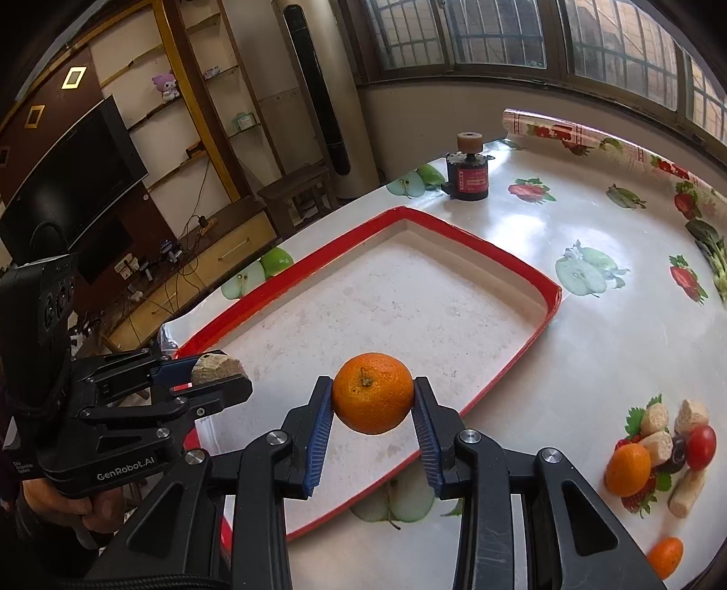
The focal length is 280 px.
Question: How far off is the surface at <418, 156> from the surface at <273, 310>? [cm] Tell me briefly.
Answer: 184 cm or so.

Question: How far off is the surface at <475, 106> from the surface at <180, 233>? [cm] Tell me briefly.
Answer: 208 cm or so.

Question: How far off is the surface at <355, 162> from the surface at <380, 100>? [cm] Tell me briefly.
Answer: 51 cm or so.

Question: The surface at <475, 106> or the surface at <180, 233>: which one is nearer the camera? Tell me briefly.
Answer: Going with the surface at <475, 106>.

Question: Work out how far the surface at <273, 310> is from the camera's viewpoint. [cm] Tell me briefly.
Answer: About 28 cm.

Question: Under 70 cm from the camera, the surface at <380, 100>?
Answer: no

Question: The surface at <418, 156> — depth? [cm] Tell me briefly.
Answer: It's 170 cm away.

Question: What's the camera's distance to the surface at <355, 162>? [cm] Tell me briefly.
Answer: Approximately 178 cm.

